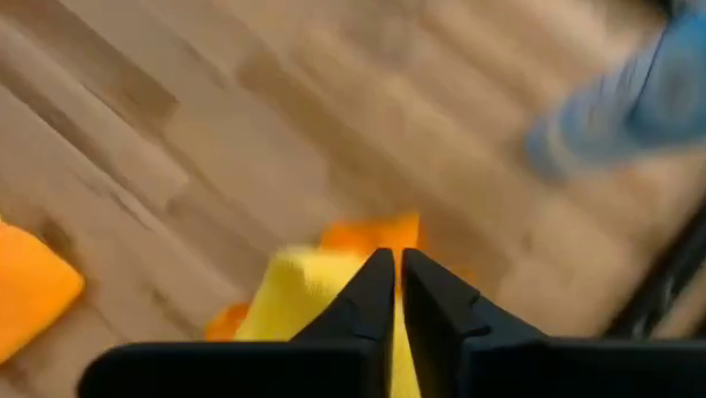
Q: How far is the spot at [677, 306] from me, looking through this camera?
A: 28.4cm
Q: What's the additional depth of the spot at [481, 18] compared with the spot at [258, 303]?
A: 4.7cm
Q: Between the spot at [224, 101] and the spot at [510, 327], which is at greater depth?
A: The spot at [224, 101]
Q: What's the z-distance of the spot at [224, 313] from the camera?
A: 30.8cm
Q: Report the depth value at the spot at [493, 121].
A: 31.5cm
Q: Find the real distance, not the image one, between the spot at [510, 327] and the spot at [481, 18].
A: 32.8cm
